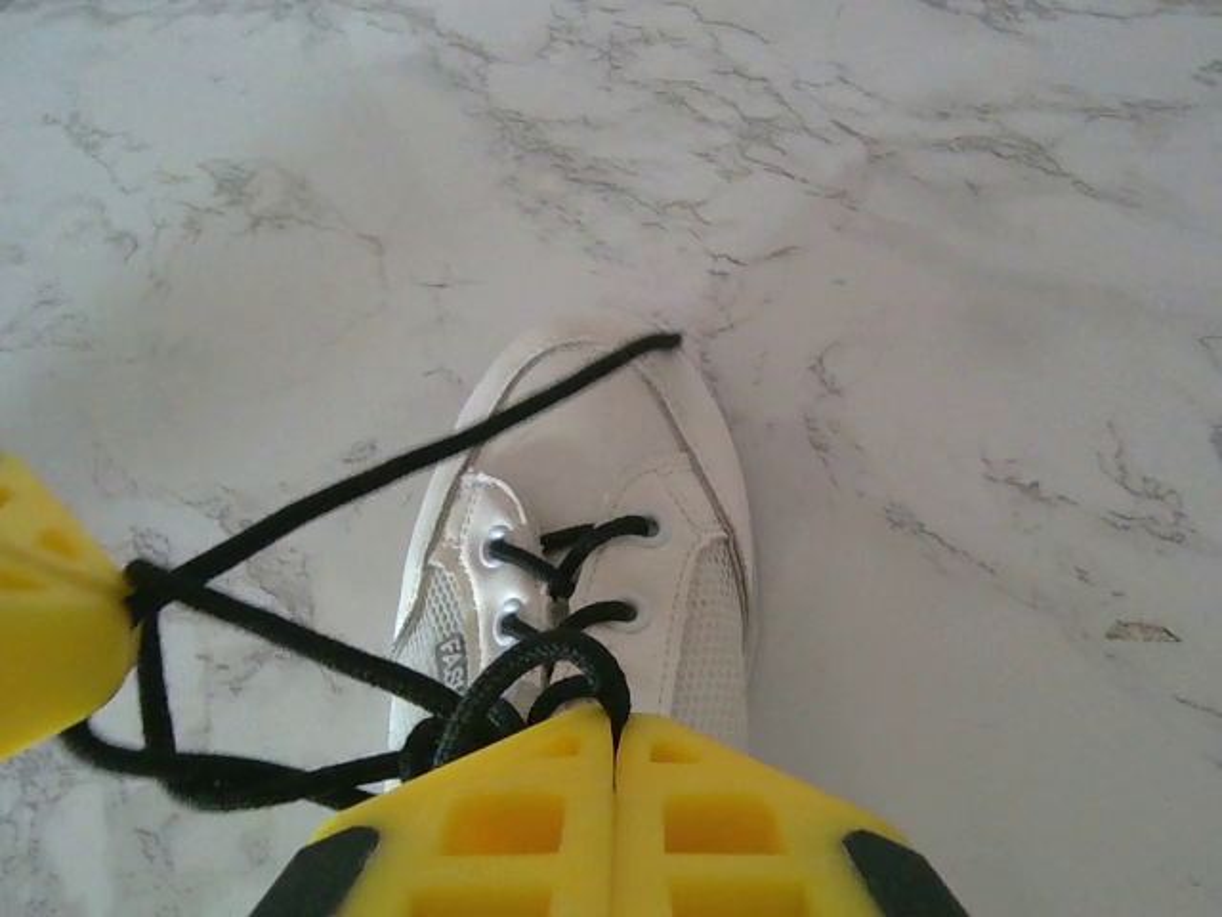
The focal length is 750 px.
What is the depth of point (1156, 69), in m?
0.248
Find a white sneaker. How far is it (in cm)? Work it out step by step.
Position in the image: (638, 447)
Edges: (427, 493), (753, 559)
Size in pixels = sqrt((753 - 427)**2 + (559 - 493)**2) = 333 px
Real size ~ 8.2 cm
Depth = focal length * real size / size in pixels = 750 * 8.2 / 333 = 18.5 cm
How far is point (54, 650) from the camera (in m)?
0.093
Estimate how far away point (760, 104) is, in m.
0.284
